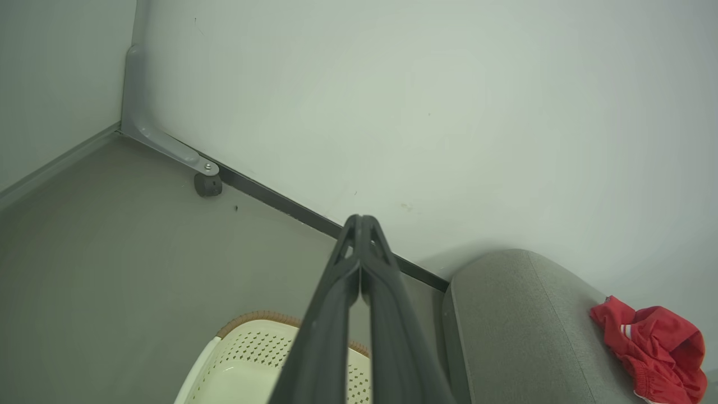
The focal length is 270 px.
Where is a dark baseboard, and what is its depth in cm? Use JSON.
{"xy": [235, 180], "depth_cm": 70.5}
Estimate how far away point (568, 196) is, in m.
0.64
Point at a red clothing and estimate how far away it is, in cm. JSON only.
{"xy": [654, 340], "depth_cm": 42.9}
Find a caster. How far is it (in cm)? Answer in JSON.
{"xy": [208, 184], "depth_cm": 63.2}
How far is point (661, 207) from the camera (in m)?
0.62
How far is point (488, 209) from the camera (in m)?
0.69
